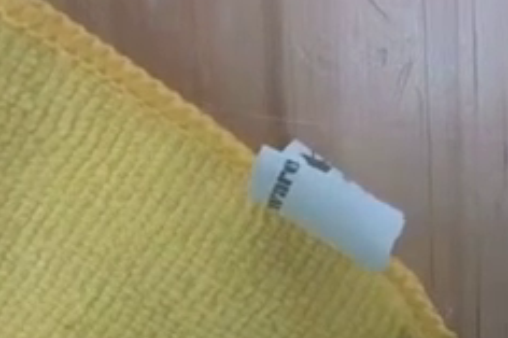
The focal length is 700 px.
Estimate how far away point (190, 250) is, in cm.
10.1
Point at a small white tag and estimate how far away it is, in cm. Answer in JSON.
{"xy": [300, 188], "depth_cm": 9.8}
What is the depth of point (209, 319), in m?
0.104
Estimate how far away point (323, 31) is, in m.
0.103
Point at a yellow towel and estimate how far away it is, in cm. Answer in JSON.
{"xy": [3, 324], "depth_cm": 10.0}
